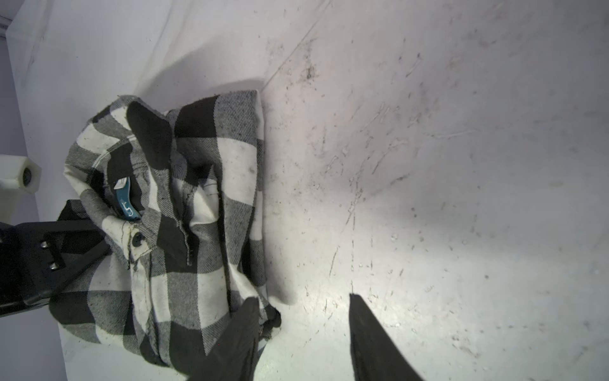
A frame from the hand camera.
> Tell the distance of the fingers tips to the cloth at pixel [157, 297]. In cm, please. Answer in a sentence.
The distance from the fingertips to the cloth at pixel [157, 297] is 14.5 cm.
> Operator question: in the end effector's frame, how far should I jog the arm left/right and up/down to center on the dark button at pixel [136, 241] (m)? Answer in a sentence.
In the gripper's own frame, pointing the fingers straight at the dark button at pixel [136, 241] calls for a shift of 0.139 m to the left and 0.034 m down.
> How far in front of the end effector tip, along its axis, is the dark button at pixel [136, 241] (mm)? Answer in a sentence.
The along-axis distance from the fingertips to the dark button at pixel [136, 241] works out to 82 mm.
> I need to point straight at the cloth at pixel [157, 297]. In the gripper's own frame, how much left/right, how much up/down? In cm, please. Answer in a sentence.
The in-plane displacement from the gripper axis to the cloth at pixel [157, 297] amounts to 11.5 cm to the left and 6.7 cm down.
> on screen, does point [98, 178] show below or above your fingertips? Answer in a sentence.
In the 2D image, point [98, 178] is above the fingertips.
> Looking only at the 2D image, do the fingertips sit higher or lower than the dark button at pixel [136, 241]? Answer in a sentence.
In the 2D image, the fingertips appear lower than the dark button at pixel [136, 241].
